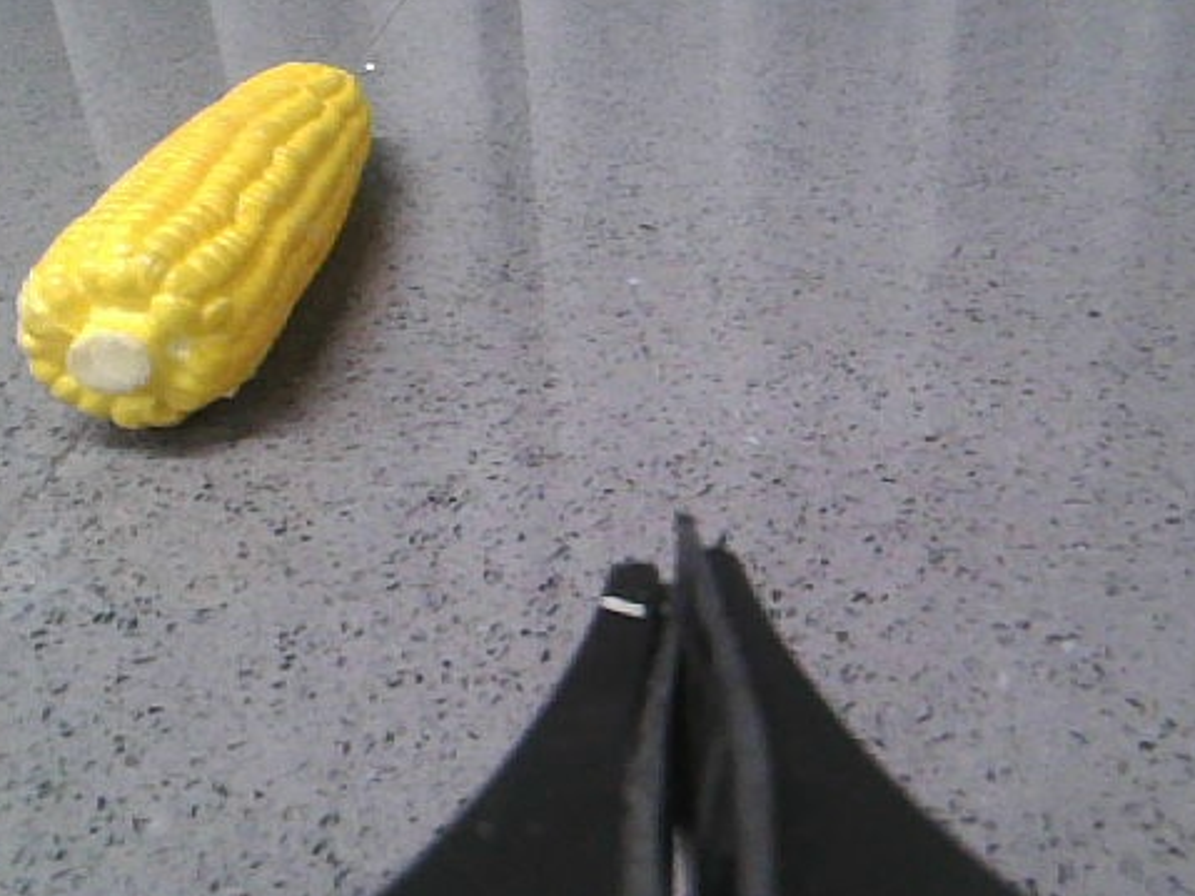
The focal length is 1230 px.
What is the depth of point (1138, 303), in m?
0.316
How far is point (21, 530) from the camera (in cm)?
24.7
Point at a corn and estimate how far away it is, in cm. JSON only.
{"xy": [200, 240], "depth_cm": 26.4}
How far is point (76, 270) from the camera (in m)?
0.255
